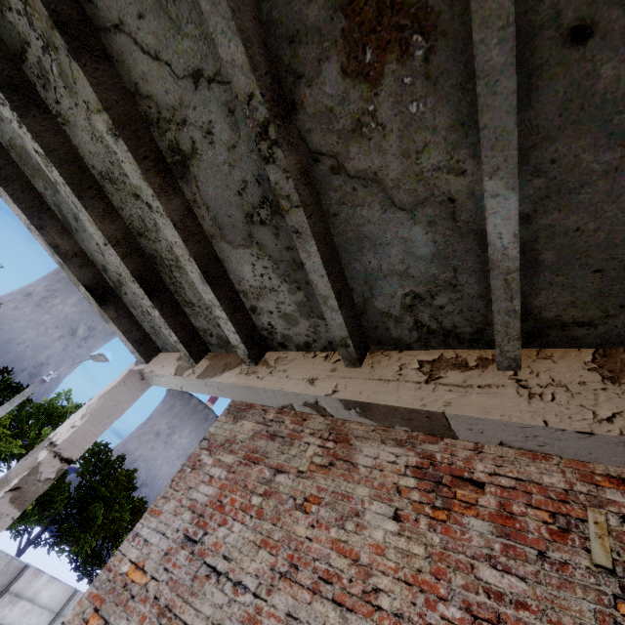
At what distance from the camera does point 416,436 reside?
3.04 metres

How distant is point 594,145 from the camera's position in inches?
66.2

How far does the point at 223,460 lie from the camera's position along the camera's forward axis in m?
3.61

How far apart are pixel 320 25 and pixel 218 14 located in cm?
57

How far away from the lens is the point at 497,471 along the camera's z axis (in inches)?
100

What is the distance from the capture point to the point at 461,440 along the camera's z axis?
285 cm

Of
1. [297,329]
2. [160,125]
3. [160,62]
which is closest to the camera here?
[160,62]

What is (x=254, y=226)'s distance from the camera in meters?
2.79

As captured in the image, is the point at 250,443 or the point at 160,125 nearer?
the point at 160,125

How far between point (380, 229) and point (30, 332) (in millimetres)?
86164

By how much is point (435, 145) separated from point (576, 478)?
2.59 meters

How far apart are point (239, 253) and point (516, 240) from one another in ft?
7.41

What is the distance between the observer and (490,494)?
7.95 ft

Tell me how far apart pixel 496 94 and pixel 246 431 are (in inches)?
151

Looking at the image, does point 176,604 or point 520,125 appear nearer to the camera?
point 520,125

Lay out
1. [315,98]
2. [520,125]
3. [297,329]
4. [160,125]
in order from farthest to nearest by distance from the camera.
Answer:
[297,329] > [160,125] > [315,98] > [520,125]

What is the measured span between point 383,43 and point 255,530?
3749 mm

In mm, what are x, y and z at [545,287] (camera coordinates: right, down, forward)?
(1643, -176, 2205)

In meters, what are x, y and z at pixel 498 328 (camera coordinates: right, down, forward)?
(1.31, 0.11, 2.20)

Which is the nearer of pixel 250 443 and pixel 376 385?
pixel 376 385

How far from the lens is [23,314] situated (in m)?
65.6

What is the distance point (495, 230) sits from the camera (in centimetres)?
184

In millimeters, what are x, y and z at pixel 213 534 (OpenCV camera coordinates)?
(-929, 2081, 2928)
